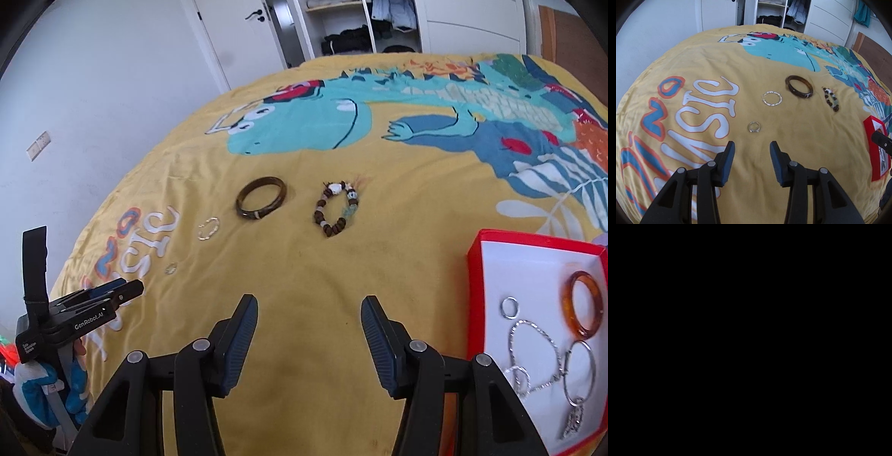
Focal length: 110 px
Distance of the bedspread at (702, 57) from the lens (cm)?
28.7 cm
Taking depth into account, what's the distance between the bedspread at (702, 57) and the spot at pixel (790, 175) (cm)?
38.3 cm
Camera distance of the spot at pixel (824, 130) (cm)?
18.0 cm
Measure how far the spot at pixel (761, 71) and the spot at pixel (681, 78) are from each other. Use cm.
21.9 cm
Need depth of the spot at pixel (734, 147) from the camera. Use cm.
11.3 cm
the spot at pixel (761, 71) further from lens than the spot at pixel (743, 146)
Return a boolean.
True
Which is farther from the spot the photo was taken from, the spot at pixel (790, 175) or the spot at pixel (677, 163)?
The spot at pixel (677, 163)
Guess how far the spot at pixel (681, 78) is from the lens. Use cm.
22.4 cm
